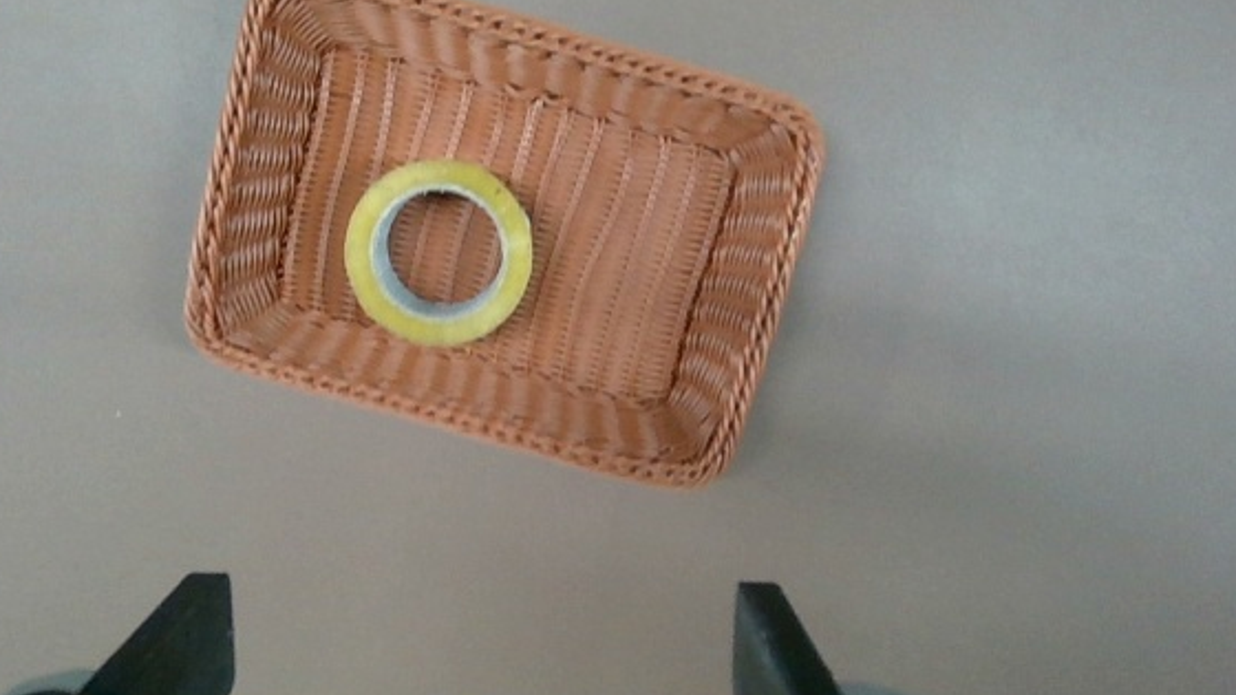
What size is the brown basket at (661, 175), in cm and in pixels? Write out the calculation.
Actual span: about 34.3 cm
Edges: (218, 146), (781, 304)
Span in the image = sqrt((781 - 218)^2 + (304 - 146)^2) = 585 px
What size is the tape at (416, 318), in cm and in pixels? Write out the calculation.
Actual span: about 11.1 cm
Edges: (345, 253), (530, 253)
Span in the image = 530 - 345 = 185 px
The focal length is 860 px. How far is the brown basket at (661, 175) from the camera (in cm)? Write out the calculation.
Depth = focal length * actual span / span in the image = 860 * 34.3 / 585 = 50.4 cm
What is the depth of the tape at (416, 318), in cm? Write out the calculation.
Depth = focal length * actual span / span in the image = 860 * 11.1 / 185 = 51.6 cm
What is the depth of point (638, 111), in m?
0.53
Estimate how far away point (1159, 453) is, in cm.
58.9
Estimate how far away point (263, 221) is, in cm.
54.4
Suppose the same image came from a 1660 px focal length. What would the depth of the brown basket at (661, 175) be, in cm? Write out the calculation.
Depth = focal length * actual span / span in the image = 1660 * 34.3 / 585 = 97.3 cm
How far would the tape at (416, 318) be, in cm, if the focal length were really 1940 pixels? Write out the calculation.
Depth = focal length * actual span / span in the image = 1940 * 11.1 / 185 = 116.4 cm
